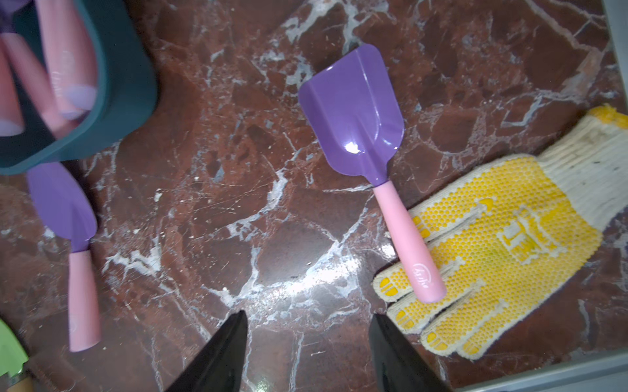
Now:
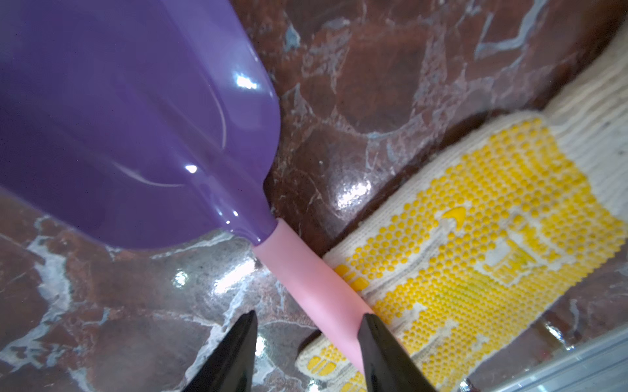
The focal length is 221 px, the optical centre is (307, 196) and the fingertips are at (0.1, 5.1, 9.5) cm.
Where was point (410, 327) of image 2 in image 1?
[452, 274]
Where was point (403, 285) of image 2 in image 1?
[451, 240]
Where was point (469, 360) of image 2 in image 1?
[493, 317]
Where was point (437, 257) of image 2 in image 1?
[474, 224]
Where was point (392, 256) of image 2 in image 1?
[446, 217]
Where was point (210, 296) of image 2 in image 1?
[340, 221]
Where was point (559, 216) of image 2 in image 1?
[551, 216]
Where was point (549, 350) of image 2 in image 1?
[566, 349]
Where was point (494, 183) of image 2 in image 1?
[510, 188]
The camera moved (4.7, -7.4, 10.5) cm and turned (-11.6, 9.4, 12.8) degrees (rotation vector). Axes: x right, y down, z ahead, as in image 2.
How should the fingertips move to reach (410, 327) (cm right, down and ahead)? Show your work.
In image 1: (452, 274)
Lens distortion: small
Without the rotation = (452, 274) rotated by (11.6, -9.4, -12.8) degrees = (408, 196)
Parallax in y = 196 - 327 = -131 px
Pixels from centre = 196 - 196 = 0 px
Depth = (focal length * move down - pixels from centre * move ahead) / parallax = (221 * (-7.4) - 0 * 10.5) / (-131) = (-1635.4 - 0) / (-131) = -1635.4 / (-131) = 12.5 cm
Right of the camera ~ 5.9 cm
Down from the camera ~ 6.9 cm
Offset = (right, down, depth) - fingertips = (5.9, 6.9, 12.5) - (0.1, 5.1, 9.5) = (5.8, 1.8, 3.0) cm
Would the fingertips close on that exact spot? no
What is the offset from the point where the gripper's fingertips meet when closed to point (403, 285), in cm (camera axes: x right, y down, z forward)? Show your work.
In image 1: (451, 240)
Lens distortion: small
Without the rotation = (451, 240) rotated by (11.6, -9.4, -12.8) degrees = (404, 167)
Parallax in y = 167 - 285 = -118 px
Pixels from centre = 167 - 196 = -29 px
Depth = (focal length * move down - pixels from centre * move ahead) / parallax = (221 * (-7.4) - (-29) * 10.5) / (-118) = (-1635.4 - (-304.5)) / (-118) = -1330.9 / (-118) = 11.3 cm
Right of the camera ~ 5.0 cm
Down from the camera ~ 4.3 cm
Offset = (right, down, depth) - fingertips = (5.0, 4.3, 11.3) - (0.1, 5.1, 9.5) = (4.9, -0.8, 1.8) cm
Would the fingertips close on that exact spot? no
